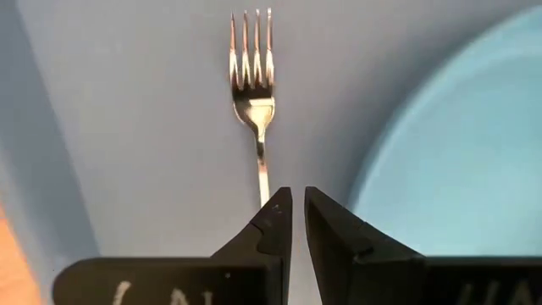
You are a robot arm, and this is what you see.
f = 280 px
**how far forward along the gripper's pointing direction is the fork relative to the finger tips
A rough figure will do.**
Roughly 0.04 metres ahead of the tips.

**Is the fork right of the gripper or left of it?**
From what I can see, left.

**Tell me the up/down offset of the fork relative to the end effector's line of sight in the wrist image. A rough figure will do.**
A correction of 0.04 metres up.

